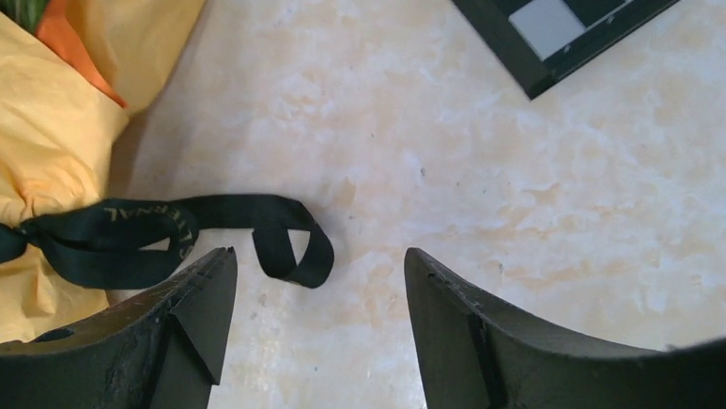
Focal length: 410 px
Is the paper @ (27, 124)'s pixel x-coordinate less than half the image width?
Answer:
yes
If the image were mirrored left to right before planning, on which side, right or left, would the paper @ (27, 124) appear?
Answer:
right
